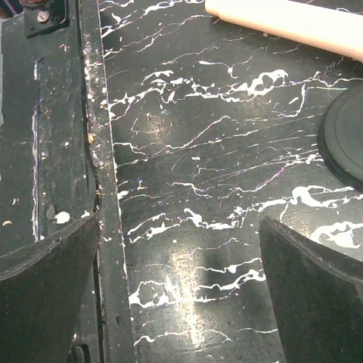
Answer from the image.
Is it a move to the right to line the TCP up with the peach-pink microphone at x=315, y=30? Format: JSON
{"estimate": true}
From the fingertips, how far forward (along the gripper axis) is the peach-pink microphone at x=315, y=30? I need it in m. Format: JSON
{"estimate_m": 0.216}
